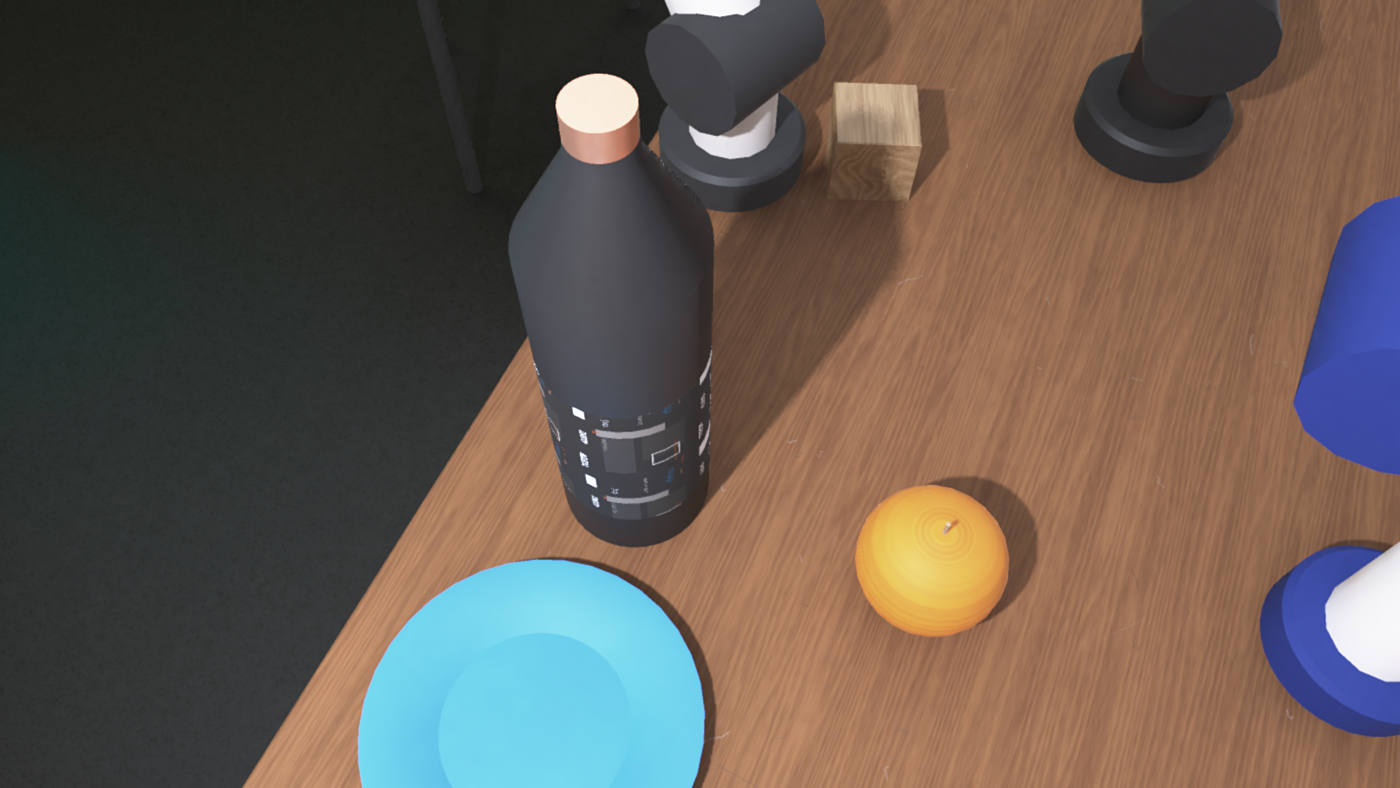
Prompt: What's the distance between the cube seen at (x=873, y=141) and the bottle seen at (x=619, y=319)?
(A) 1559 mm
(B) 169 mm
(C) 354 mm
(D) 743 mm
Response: (C)

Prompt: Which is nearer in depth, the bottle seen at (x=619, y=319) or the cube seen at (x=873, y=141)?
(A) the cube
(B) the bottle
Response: (B)

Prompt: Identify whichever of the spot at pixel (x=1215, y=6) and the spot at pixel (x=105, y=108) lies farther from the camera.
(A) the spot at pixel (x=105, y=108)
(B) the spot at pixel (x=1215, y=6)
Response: (A)

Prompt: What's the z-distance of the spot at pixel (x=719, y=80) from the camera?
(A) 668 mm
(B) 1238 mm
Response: (A)

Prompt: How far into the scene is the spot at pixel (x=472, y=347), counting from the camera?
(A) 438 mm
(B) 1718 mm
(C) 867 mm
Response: (B)

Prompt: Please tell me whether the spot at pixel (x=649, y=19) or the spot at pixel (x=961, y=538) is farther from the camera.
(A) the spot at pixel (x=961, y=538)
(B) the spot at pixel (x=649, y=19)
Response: (B)

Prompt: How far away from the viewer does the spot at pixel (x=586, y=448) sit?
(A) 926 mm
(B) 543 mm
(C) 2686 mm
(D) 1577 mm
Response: (B)

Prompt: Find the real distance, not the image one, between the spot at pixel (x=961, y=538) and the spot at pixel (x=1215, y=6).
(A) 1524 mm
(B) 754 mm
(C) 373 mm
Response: (C)

